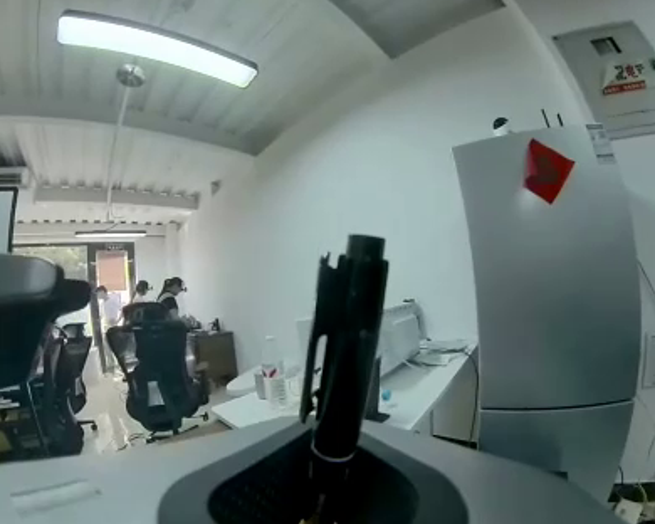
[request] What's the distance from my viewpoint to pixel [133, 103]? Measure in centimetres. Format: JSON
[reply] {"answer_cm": 169}
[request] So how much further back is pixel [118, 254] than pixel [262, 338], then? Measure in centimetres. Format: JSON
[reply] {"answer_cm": 160}
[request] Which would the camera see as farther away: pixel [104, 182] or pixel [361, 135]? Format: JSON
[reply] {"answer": "pixel [104, 182]"}
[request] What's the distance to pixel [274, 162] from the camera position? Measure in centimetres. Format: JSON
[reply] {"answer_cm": 242}
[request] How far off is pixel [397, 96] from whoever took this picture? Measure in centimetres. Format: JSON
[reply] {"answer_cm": 152}
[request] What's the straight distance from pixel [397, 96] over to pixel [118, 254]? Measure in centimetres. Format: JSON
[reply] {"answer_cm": 526}
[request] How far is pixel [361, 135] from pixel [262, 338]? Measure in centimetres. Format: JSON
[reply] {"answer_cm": 208}
